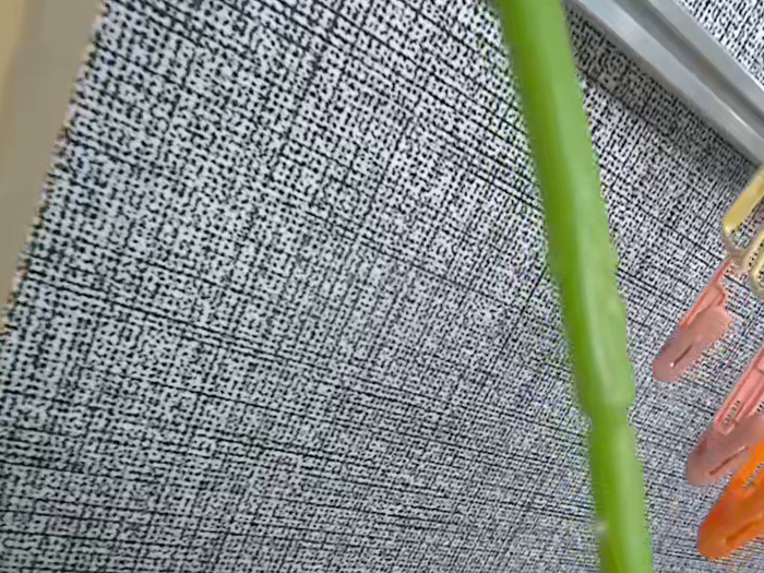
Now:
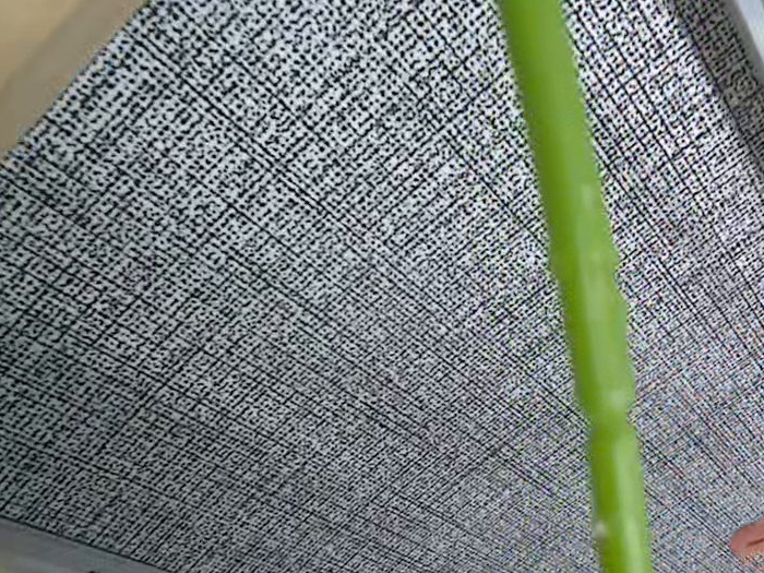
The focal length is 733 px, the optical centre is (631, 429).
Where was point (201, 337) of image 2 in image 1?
[223, 522]
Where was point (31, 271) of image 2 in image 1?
[52, 532]
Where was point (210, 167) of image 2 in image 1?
[167, 368]
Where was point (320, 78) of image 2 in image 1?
[230, 243]
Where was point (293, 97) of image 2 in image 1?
[213, 272]
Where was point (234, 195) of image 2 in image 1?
[199, 383]
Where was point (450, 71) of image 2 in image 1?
[342, 181]
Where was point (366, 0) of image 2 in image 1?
[241, 154]
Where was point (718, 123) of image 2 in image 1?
[606, 111]
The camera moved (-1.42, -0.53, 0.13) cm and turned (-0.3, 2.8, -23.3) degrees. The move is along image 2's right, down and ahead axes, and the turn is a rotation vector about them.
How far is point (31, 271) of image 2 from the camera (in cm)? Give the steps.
Same point in image 1: (52, 532)
Lens distortion: small, but non-square pixels can throw off triangulation
Depth by eye ≈ 34.2 cm
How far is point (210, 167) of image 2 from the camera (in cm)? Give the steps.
Same point in image 1: (167, 368)
Lens distortion: small, but non-square pixels can throw off triangulation
Depth by eye ≈ 34.0 cm
